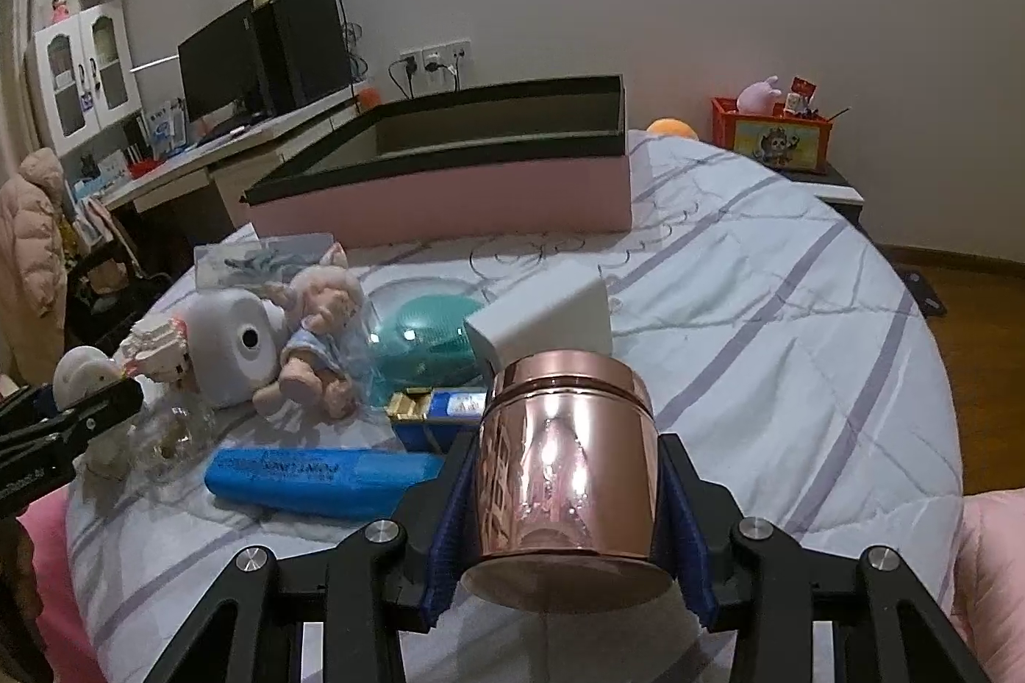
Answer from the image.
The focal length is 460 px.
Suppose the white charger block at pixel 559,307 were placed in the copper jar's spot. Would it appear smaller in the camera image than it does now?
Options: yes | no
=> no
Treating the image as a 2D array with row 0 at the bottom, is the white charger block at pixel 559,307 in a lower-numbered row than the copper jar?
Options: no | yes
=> no
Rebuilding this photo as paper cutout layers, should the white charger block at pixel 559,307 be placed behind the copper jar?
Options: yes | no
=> yes
